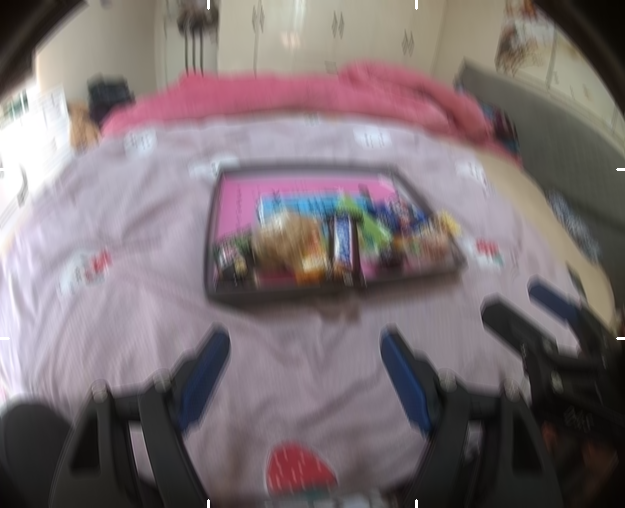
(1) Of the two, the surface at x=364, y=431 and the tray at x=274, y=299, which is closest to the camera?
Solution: surface at x=364, y=431
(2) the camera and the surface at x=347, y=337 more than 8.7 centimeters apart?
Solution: yes
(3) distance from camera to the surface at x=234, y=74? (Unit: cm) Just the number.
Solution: 184.7
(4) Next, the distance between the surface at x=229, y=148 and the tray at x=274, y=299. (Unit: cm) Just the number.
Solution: 33.6
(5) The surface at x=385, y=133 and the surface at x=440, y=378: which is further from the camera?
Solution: surface at x=385, y=133
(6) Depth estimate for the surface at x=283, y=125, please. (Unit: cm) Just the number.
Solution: 49.7
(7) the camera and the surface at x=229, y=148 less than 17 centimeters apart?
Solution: no
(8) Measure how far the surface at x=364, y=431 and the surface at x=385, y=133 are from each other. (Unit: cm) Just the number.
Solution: 61.5
